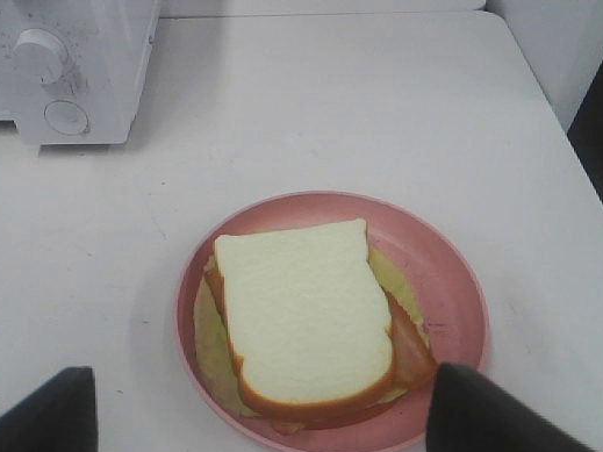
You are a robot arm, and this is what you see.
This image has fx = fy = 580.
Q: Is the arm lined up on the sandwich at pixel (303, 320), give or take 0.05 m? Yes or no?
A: no
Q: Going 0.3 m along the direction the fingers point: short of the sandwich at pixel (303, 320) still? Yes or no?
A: no
